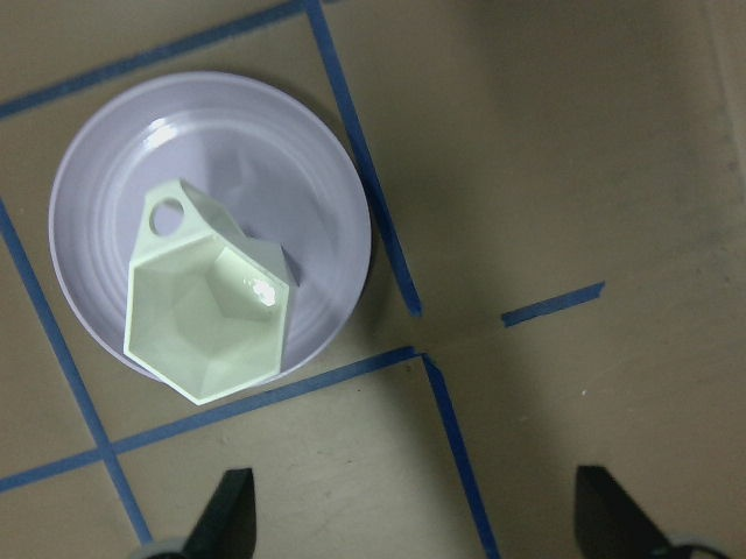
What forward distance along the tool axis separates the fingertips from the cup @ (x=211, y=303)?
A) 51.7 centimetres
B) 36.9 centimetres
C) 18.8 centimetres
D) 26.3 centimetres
C
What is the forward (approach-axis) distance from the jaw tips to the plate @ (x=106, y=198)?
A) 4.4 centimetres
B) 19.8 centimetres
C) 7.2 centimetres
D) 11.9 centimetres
B
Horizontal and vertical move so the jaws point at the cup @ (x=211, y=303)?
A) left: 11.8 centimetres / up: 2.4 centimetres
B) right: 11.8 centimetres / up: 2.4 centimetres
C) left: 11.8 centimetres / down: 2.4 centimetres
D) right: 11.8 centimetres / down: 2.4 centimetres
A
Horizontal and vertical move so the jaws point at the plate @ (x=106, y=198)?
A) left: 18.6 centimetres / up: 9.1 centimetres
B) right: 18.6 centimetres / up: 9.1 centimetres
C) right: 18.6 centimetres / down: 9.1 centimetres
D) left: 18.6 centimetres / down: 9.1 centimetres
A
